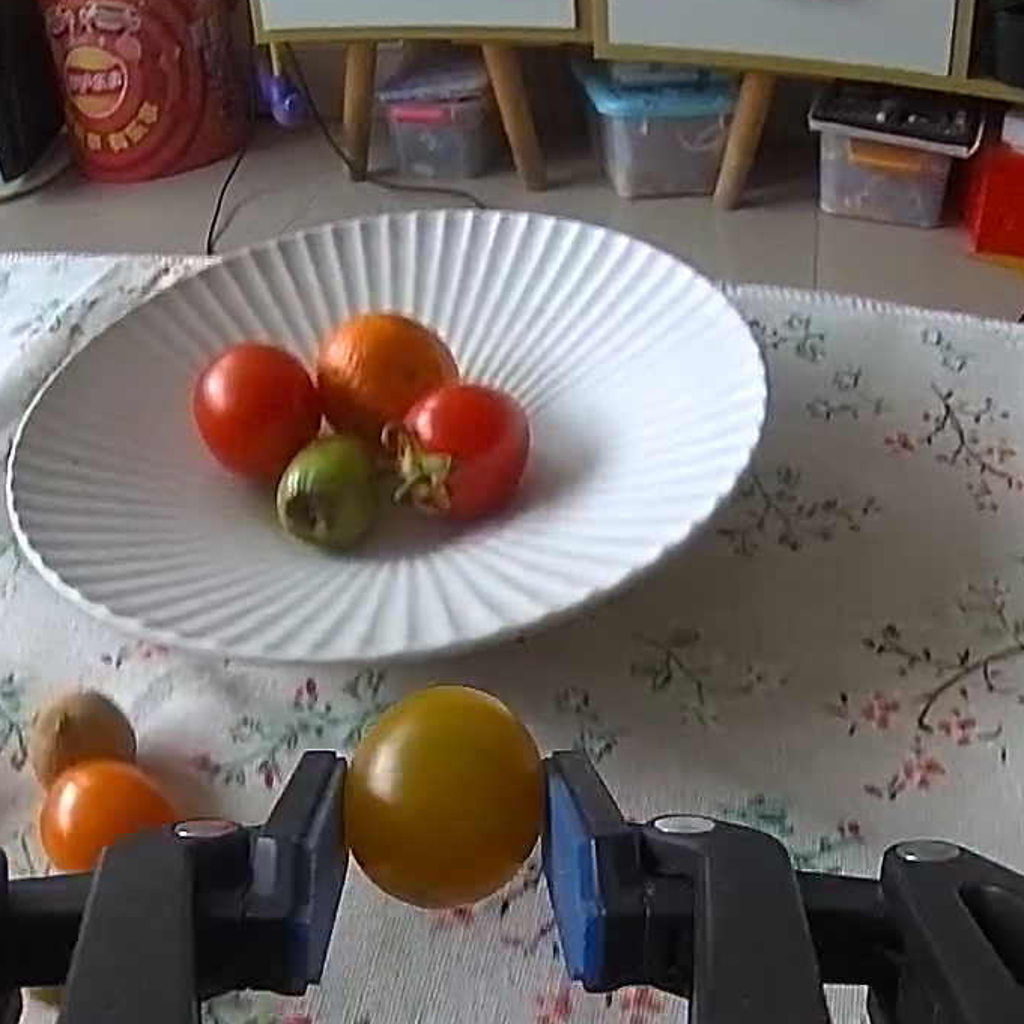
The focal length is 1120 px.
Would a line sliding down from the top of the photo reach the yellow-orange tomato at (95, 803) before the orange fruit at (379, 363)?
no
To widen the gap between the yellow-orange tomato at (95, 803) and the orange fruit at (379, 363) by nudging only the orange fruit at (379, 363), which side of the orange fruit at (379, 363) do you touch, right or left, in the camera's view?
left
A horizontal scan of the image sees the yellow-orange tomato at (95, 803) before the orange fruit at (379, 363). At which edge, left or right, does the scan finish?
right
